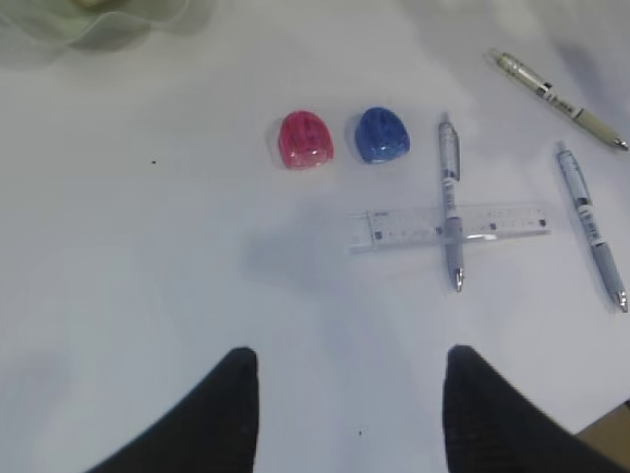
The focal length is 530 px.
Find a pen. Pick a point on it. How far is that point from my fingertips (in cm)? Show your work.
Where the fingertips would meet: pixel (352, 384), depth ≈ 12.0 cm
Pen: pixel (506, 60), depth ≈ 46.9 cm
Forward = object depth - fingertip depth = 46.9 - 12.0 = 34.9 cm
Right of the fingertips ≈ 14.0 cm
Down from the fingertips ≈ -19.1 cm
Straight-line distance = √(forward² + right² + down²) = √(34.9² + 14.0² + (-19.1)²) = 42.2 cm
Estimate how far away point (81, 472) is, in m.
0.30
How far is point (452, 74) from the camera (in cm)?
45.9
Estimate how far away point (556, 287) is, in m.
0.41
